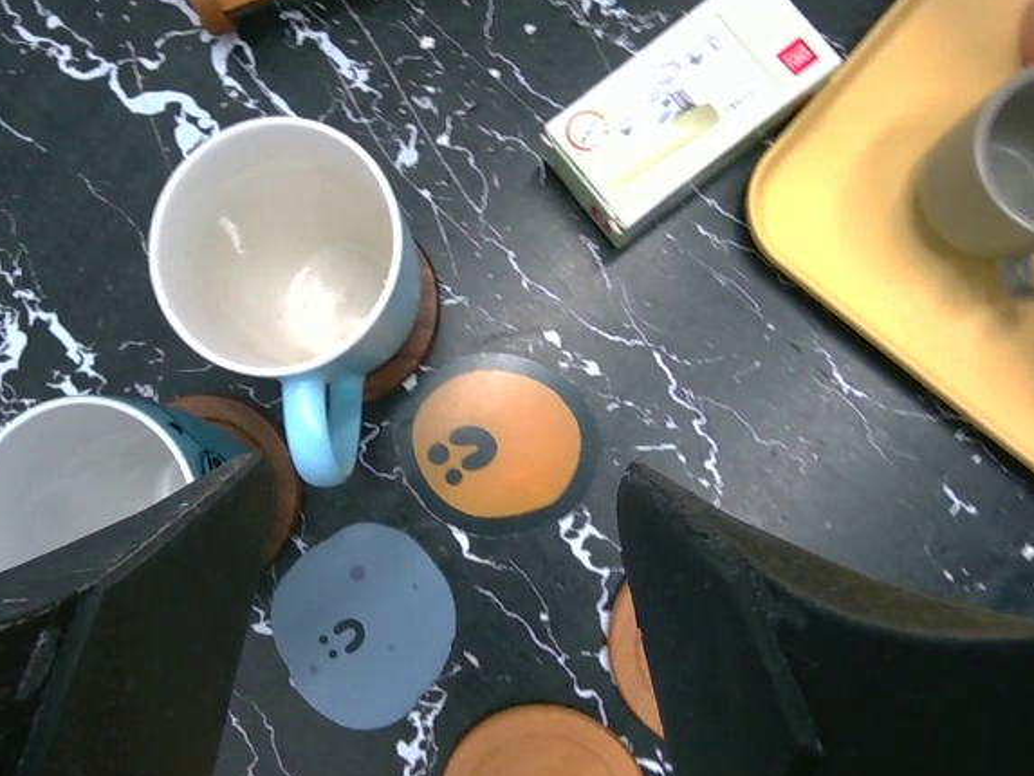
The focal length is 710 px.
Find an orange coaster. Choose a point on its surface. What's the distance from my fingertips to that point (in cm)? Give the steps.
Where the fingertips would meet: pixel (440, 475), depth: about 14.9 cm
Orange coaster: pixel (531, 758), depth: about 30.1 cm
Ahead = object depth - fingertip depth = 30.1 - 14.9 = 15.2 cm
Right of the fingertips: about 3.7 cm
Down from the fingertips: about 14.1 cm
Straight-line distance = sqrt(ahead^2 + right^2 + down^2) = sqrt(15.2^2 + 3.7^2 + 14.1^2) = 21.1 cm
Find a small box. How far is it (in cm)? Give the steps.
Location: (717, 82)
Edge pixels: (644, 48), (731, 157)
Size in pixels = sqrt((731 - 644)^2 + (157 - 48)^2) = 139 px
Physical size: about 5.7 cm
Distance from the camera = focal length * physical size / size in pixels = 710 * 5.7 / 139 = 29.1 cm
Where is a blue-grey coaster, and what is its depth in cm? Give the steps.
Location: (363, 616)
Edge pixels: (299, 690), (430, 558)
Size in pixels = sqrt((430 - 299)^2 + (690 - 558)^2) = 186 px
Physical size: about 8.4 cm
Distance from the camera = focal length * physical size / size in pixels = 710 * 8.4 / 186 = 32.1 cm
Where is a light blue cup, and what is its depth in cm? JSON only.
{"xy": [284, 253], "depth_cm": 29.7}
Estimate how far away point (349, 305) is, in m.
0.321
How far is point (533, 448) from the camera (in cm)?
31.5
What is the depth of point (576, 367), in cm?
31.7
